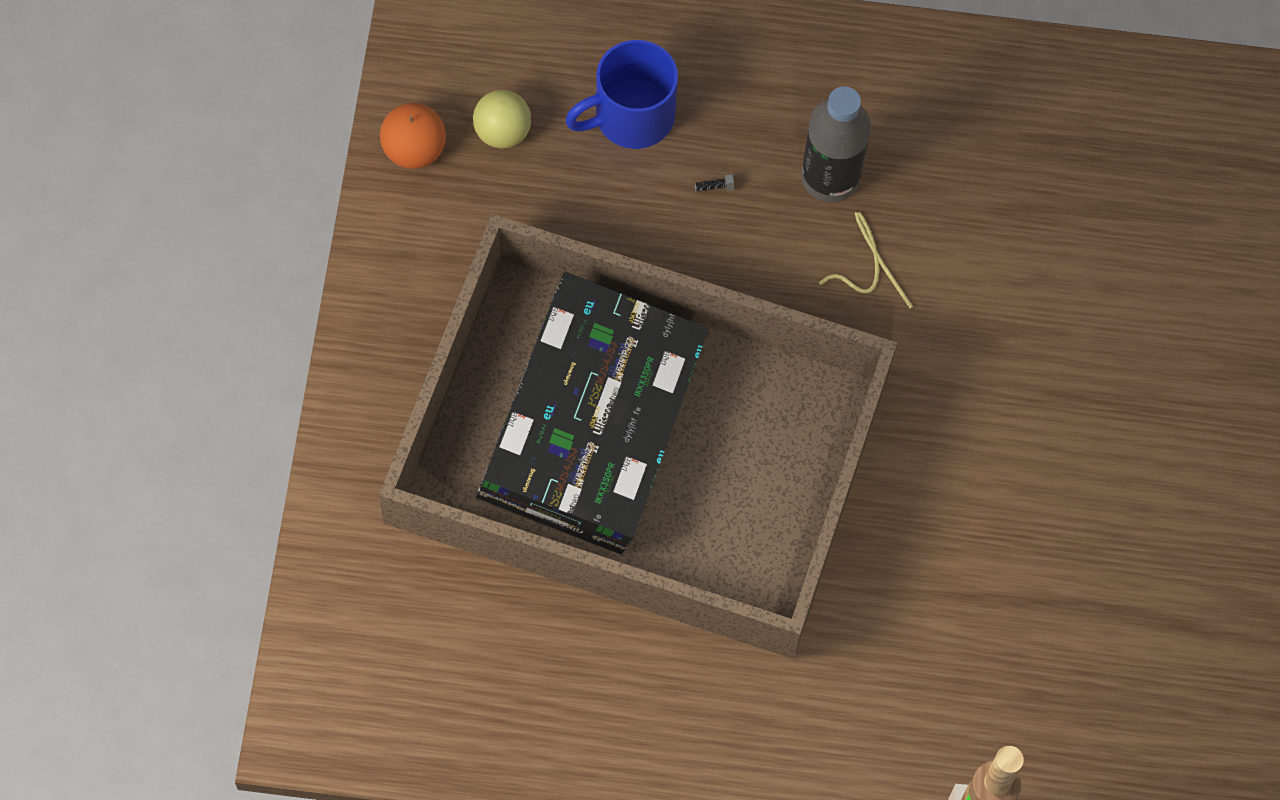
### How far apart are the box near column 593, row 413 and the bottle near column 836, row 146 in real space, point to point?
Straight line: 0.34 metres.

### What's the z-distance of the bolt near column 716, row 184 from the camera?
Maybe 2.81 metres.

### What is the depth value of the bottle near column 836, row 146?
2.72 metres.

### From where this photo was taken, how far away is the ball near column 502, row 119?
It's roughly 2.78 metres from the lens.

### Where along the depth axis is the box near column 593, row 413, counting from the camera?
2.65 metres, roughly.

